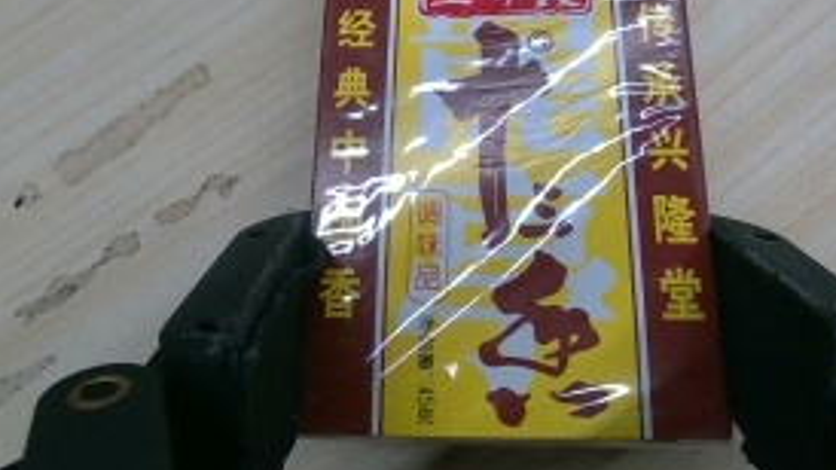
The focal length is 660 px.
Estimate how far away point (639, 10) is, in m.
0.094
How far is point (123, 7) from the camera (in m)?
0.155
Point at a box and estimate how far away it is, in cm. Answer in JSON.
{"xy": [514, 321], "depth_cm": 8.3}
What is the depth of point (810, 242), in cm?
11.6
